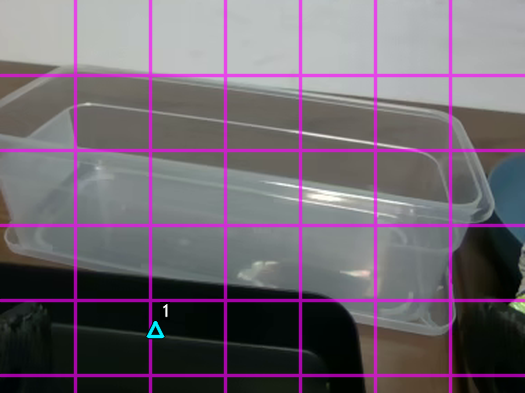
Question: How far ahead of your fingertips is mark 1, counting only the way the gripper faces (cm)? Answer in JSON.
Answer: {"value_cm": 13.1}

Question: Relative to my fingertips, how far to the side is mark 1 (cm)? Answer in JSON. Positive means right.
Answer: {"right_cm": -6.0}

